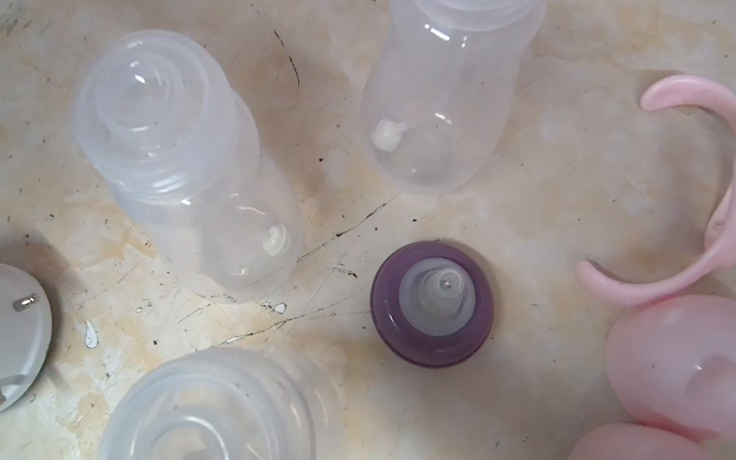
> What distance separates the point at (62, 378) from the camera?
22.3 centimetres
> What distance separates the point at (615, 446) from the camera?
21.8 centimetres
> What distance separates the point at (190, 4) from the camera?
32.1 centimetres
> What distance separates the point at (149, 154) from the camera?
12.5 centimetres
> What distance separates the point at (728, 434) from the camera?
22.1 centimetres
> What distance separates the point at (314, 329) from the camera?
24.6 centimetres
